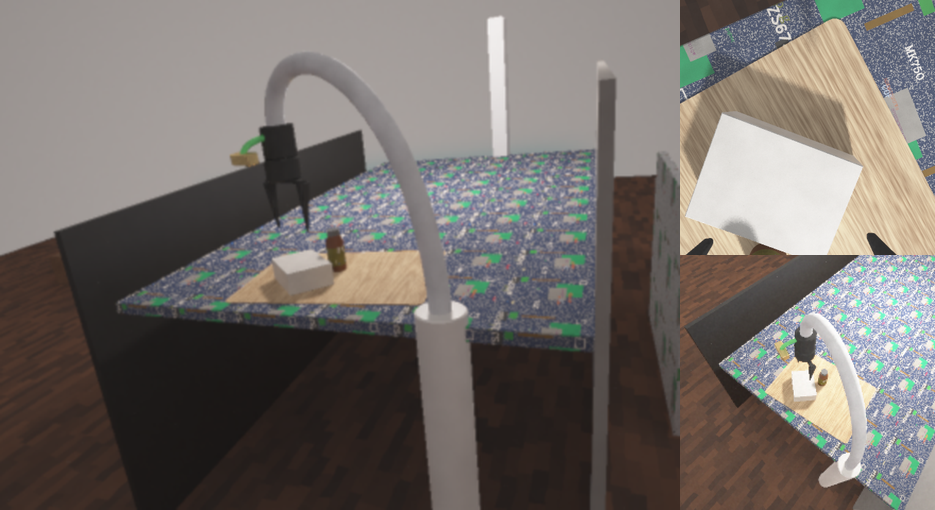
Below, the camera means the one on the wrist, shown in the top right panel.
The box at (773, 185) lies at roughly 23 centimetres from the camera.
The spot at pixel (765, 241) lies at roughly 23 centimetres from the camera.
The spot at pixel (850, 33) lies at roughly 27 centimetres from the camera.
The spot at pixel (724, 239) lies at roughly 28 centimetres from the camera.
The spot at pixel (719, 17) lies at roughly 95 centimetres from the camera.
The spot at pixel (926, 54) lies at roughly 27 centimetres from the camera.
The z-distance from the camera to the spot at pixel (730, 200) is 23 centimetres.
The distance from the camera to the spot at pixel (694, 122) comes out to 27 centimetres.
